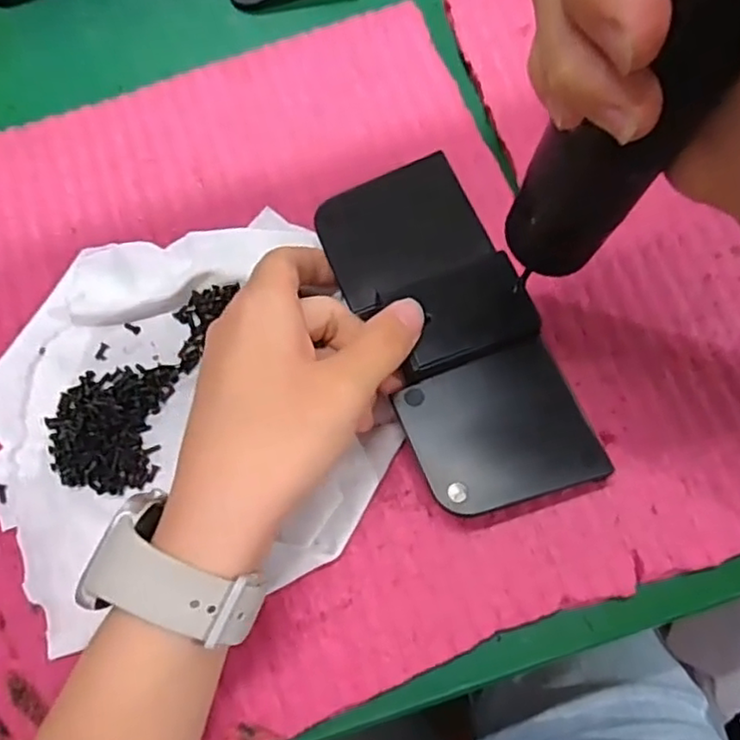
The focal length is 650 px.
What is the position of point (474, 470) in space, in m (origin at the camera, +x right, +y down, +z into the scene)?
(0.042, 0.041, 0.260)

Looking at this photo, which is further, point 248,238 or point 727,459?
point 248,238

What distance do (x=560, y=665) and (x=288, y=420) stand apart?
1.213ft

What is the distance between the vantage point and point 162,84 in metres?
0.367

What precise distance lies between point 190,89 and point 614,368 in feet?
0.870

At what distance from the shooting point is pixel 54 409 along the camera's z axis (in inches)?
11.55

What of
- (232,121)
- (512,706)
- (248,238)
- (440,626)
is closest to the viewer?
(440,626)

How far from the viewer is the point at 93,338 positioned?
306 millimetres

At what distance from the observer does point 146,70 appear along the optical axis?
0.376m

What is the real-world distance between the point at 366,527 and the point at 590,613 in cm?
9.8

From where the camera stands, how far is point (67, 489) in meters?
0.280

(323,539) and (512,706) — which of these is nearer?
(323,539)

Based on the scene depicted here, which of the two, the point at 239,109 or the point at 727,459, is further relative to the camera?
the point at 239,109

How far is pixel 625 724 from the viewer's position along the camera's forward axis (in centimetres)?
43.3

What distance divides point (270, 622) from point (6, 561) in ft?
0.377

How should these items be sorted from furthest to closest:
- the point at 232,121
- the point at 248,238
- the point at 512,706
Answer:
the point at 512,706 > the point at 232,121 > the point at 248,238

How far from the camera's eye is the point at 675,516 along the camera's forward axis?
0.866 feet

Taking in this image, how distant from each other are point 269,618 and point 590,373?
0.172 meters

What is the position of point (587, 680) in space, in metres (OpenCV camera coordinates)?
(0.159, 0.226, 0.458)

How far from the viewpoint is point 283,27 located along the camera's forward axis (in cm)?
37.8

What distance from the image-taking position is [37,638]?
0.264 metres

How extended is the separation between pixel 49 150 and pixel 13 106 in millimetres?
47

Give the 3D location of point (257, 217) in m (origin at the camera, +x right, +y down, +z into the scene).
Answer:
(-0.054, -0.073, 0.326)
